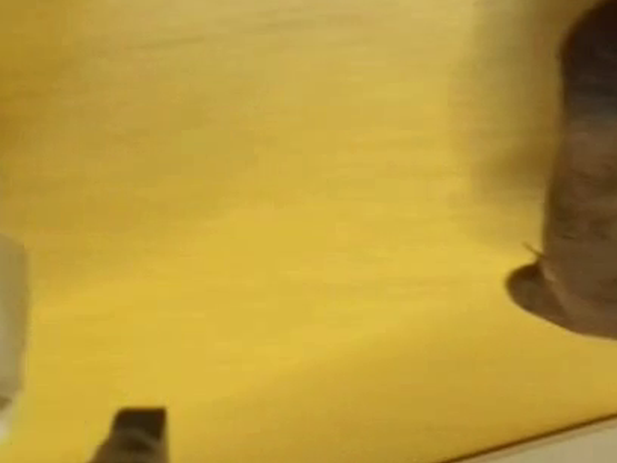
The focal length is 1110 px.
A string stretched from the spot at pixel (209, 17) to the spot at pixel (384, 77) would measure 53 mm.
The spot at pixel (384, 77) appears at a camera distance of 317 mm.
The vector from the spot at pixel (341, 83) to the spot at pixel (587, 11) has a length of 69 mm.
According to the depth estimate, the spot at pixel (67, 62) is 314 mm from the camera.
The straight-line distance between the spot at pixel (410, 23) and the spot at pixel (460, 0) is 15 mm.
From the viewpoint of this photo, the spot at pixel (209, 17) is 299 mm away.
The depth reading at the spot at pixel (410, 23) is 299 mm.
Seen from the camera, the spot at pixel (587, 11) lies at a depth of 294 mm.
